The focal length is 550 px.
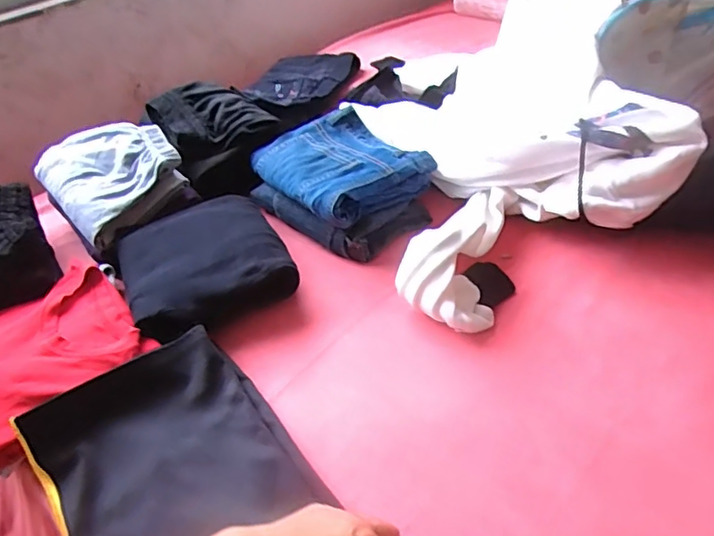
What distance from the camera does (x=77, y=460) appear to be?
1.874 feet

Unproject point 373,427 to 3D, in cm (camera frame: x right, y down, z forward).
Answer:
(1.7, 17.3, 60.1)

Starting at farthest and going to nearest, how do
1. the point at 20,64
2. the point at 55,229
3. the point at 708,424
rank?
the point at 20,64, the point at 55,229, the point at 708,424

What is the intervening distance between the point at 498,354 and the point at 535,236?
0.743ft

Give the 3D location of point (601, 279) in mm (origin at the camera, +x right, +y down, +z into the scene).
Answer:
(311, 15, 735)

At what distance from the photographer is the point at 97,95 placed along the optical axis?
116.5 centimetres

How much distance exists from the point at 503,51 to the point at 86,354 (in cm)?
89.5

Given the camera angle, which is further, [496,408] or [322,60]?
[322,60]

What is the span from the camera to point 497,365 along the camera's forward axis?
0.641 meters

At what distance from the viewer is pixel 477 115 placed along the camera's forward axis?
3.102 feet

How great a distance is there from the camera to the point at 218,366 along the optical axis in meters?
0.635

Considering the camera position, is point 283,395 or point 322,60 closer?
point 283,395

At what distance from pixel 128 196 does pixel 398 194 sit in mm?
399

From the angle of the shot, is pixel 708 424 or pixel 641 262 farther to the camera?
pixel 641 262

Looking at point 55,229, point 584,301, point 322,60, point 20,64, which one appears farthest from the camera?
point 322,60

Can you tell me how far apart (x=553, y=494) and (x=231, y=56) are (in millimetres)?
1253

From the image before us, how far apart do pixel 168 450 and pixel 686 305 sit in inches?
24.44

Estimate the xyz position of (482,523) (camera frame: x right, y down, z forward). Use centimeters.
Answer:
(11.3, 23.3, 51.3)

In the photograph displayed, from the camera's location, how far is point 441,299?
2.177 ft

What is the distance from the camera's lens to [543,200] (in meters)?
0.773

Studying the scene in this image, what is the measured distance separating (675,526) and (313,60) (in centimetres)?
110.3

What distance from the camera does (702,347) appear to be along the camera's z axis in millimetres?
643

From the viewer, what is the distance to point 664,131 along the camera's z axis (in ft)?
2.251
